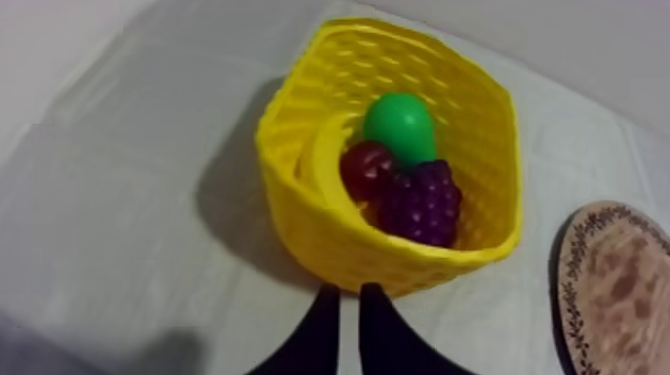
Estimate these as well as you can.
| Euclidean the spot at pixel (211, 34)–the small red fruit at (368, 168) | 27 centimetres |
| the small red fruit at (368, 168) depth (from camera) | 34 centimetres |
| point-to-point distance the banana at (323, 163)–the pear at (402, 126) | 8 centimetres |
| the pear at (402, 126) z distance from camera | 36 centimetres |
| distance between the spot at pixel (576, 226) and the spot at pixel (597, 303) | 9 centimetres |
